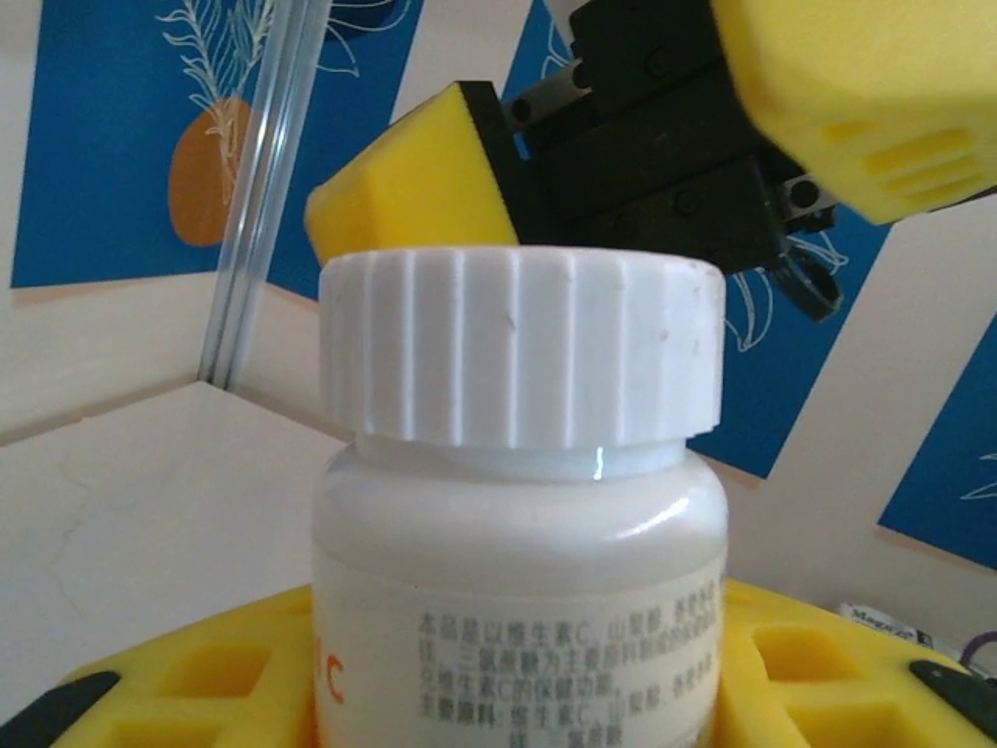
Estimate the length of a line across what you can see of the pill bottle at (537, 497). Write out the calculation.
True span ≈ 3.9 cm
Edge pixels: (317, 497), (725, 497)
Span in the image = 725 − 317 = 408 px
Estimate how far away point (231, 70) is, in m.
0.612
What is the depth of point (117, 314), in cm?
58.3
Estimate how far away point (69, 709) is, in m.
0.055
